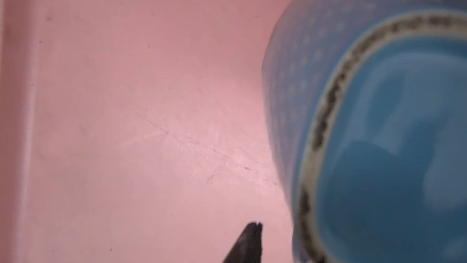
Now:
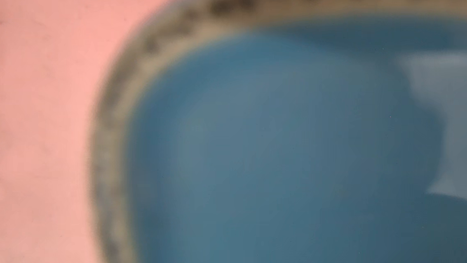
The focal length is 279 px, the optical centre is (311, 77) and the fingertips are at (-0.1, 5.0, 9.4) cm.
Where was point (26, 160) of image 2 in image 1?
[65, 140]
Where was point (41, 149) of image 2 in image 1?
[79, 130]
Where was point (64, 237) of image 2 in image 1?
[96, 211]
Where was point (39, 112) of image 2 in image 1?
[79, 97]
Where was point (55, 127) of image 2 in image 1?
[92, 110]
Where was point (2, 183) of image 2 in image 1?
[44, 160]
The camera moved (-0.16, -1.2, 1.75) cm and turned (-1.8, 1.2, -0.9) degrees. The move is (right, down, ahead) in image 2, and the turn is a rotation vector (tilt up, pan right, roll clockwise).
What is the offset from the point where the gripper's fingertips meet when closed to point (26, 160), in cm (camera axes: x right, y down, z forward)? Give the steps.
Same point in image 1: (65, 140)
Lens distortion: small
With the camera's turn undone = (65, 140) rotated by (1.8, -1.2, 0.9) degrees = (55, 128)
Parallax in y = 128 - 160 = -32 px
Pixels from centre = 128 - 77 = 51 px
Depth = (focal length * move down - pixels from centre * move ahead) / parallax = (279 * (-1.2) - 51 * 1.75) / (-32) = (-334.8 - 89.25) / (-32) = -424.05 / (-32) = 13.3 cm
Right of the camera: about -13.6 cm
Down from the camera: about 3.7 cm
Offset = (right, down, depth) - fingertips = (-13.6, 3.7, 13.3) - (-0.1, 5.0, 9.4) = (-13.5, -1.3, 3.9) cm
Between the fingers? no
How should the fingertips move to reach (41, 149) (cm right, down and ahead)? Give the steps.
Same point in image 1: (79, 130)
Lens distortion: small
With the camera's turn undone = (79, 130) rotated by (1.8, -1.2, 0.9) degrees = (69, 118)
Parallax in y = 118 - 149 = -31 px
Pixels from centre = 118 - 77 = 41 px
Depth = (focal length * move down - pixels from centre * move ahead) / parallax = (279 * (-1.2) - 41 * 1.75) / (-31) = (-334.8 - 71.75) / (-31) = -406.55 / (-31) = 13.1 cm
Right of the camera: about -12.7 cm
Down from the camera: about 3.2 cm
Offset = (right, down, depth) - fingertips = (-12.7, 3.2, 13.1) - (-0.1, 5.0, 9.4) = (-12.6, -1.8, 3.7) cm
Between the fingers? no
